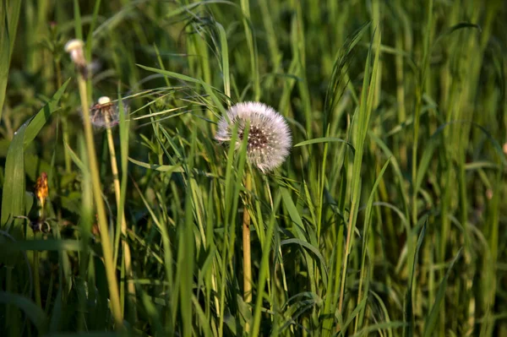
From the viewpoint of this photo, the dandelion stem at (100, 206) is 42.6 centimetres away.
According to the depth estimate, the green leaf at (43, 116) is 55.2 centimetres from the camera.
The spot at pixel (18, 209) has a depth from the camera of 53.9 centimetres.
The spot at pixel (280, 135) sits 51.4 centimetres from the camera.
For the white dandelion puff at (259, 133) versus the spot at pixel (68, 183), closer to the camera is the white dandelion puff at (259, 133).
